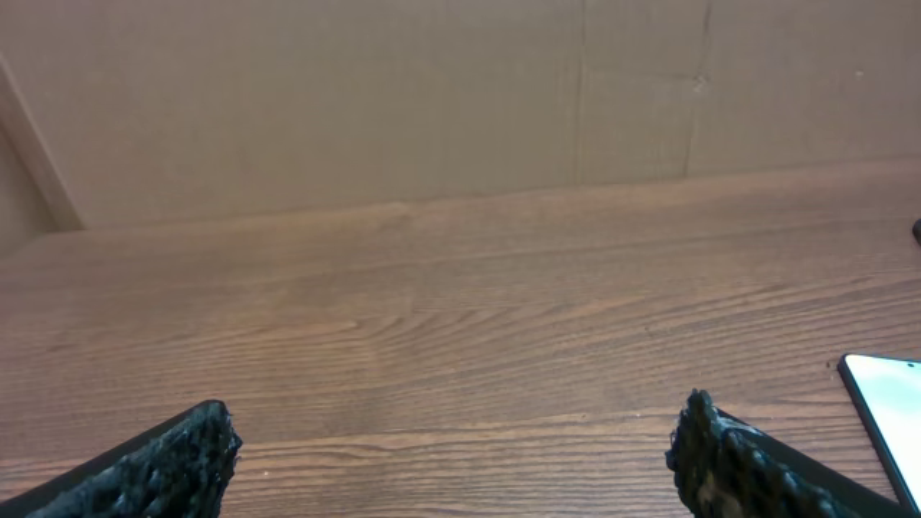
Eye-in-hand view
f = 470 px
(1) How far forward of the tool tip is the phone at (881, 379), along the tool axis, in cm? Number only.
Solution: 15.7
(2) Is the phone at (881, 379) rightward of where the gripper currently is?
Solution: yep
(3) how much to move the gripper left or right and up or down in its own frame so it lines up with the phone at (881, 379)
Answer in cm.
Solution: right by 26.3 / down by 12.1
